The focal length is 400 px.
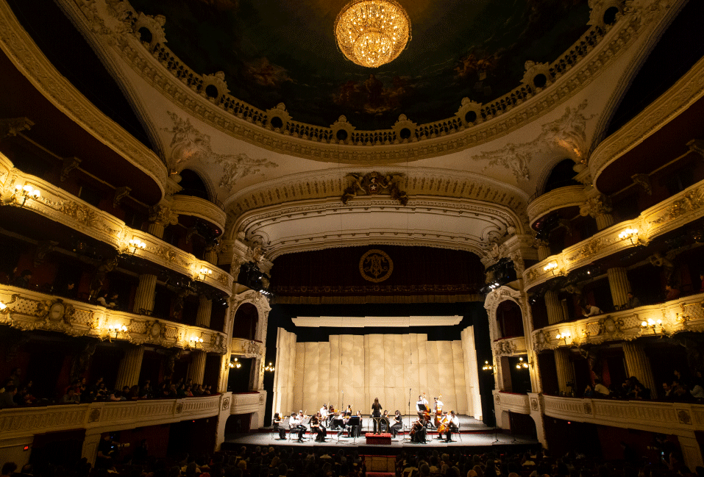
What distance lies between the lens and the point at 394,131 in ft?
55.6

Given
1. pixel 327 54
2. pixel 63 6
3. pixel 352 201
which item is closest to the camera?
pixel 63 6

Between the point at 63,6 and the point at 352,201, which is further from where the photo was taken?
the point at 352,201

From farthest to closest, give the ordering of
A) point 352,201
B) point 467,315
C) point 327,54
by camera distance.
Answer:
point 467,315 → point 352,201 → point 327,54

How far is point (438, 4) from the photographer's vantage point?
13223 mm

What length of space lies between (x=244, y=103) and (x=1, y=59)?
27.1 ft

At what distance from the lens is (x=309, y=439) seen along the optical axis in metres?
16.3

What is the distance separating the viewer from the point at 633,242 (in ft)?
37.1

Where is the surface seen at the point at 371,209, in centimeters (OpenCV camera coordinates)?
(94, -138, 1909)

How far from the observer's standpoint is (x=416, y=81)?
51.4 ft

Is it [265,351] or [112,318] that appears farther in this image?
[265,351]

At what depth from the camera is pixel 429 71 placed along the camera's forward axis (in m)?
15.3

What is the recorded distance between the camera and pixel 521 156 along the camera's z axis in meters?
16.0

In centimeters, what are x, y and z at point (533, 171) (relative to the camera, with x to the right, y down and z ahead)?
(745, -275, 1649)

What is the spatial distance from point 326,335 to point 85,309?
593 inches

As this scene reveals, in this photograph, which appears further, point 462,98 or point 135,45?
point 462,98

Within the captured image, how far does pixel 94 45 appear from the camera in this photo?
1172 cm

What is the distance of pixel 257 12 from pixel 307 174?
6.54 m

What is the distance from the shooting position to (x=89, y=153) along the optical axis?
1160cm

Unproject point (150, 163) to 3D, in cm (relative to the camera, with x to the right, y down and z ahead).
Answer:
(-649, -242, 1268)

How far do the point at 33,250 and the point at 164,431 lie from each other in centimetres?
748

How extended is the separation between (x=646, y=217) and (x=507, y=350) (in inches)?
353

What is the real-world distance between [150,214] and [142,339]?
14.9ft
